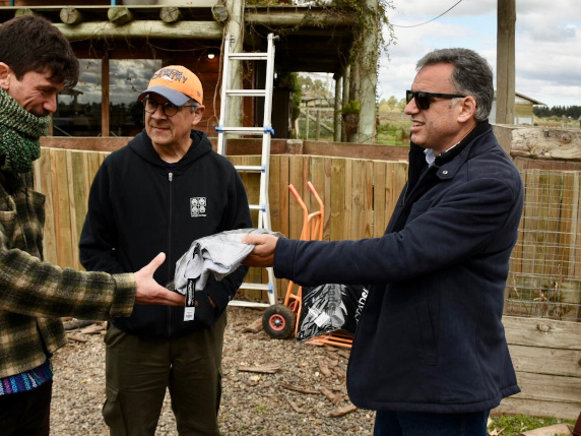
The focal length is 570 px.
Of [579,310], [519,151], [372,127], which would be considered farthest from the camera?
[372,127]

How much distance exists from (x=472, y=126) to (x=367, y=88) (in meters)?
7.29

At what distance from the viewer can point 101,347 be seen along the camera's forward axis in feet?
17.8

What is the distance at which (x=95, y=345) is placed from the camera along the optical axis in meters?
5.47

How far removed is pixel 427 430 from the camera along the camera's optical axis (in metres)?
2.04

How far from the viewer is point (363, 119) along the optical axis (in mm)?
9143

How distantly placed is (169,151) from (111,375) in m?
1.16

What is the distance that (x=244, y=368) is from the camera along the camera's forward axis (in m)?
4.98

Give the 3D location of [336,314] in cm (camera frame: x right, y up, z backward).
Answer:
(45, -94, -560)

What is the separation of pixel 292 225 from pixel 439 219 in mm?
4556

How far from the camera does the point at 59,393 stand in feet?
14.7

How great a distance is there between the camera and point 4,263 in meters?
1.79

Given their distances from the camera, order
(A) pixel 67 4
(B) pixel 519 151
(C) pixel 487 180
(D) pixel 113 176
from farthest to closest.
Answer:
1. (A) pixel 67 4
2. (B) pixel 519 151
3. (D) pixel 113 176
4. (C) pixel 487 180

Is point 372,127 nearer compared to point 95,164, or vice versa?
point 95,164

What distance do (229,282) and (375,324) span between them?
96 cm

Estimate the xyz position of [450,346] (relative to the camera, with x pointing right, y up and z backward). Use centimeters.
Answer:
(54, -43, -196)

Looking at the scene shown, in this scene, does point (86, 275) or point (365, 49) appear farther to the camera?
point (365, 49)

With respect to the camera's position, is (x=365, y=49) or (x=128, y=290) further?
(x=365, y=49)

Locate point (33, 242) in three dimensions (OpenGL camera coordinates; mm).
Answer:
(-992, -94, -2156)

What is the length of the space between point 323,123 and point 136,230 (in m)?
29.5

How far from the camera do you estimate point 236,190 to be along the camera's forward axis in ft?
9.92

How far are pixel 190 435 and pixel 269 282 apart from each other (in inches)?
128

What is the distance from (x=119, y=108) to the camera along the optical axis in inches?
528
